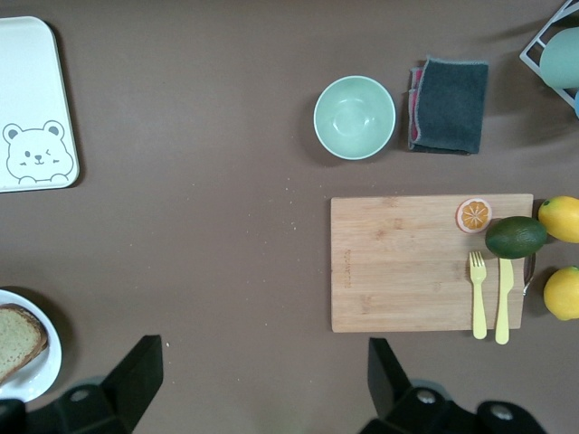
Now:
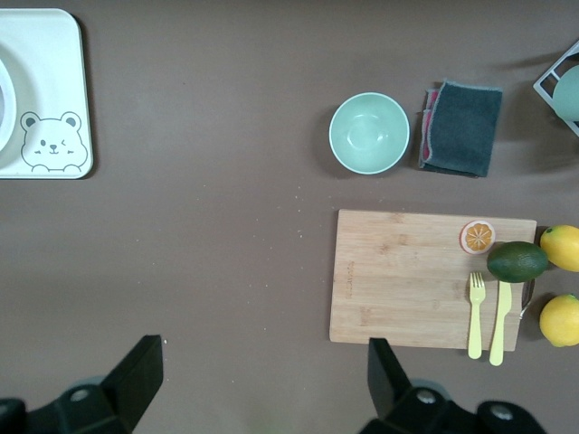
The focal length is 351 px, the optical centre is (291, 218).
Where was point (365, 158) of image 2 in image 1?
[352, 144]
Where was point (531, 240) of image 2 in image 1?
[529, 214]
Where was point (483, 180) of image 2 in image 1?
[475, 156]
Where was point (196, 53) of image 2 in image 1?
[174, 51]
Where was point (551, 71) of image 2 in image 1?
[537, 40]
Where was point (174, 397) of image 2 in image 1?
[181, 399]
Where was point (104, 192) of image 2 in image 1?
[93, 199]
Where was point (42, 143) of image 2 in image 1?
[27, 154]
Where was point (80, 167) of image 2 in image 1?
[66, 176]
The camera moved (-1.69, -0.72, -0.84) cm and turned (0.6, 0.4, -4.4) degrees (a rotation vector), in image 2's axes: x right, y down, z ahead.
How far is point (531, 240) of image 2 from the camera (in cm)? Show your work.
Same point in image 1: (529, 214)
Lens distortion: small
With the camera's turn undone = (529, 214) rotated by (-0.6, -0.4, 4.4) degrees = (525, 236)
Shift in x = 525 - 531 = -6 px, too small to triangulate
Estimated depth ≈ 57.7 cm
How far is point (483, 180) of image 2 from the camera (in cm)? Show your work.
Same point in image 1: (475, 156)
Lens distortion: small
With the camera's turn undone = (475, 156) rotated by (-0.6, -0.4, 4.4) degrees = (476, 174)
Shift in x = 476 - 483 = -7 px, too small to triangulate
Estimated depth ≈ 57.8 cm
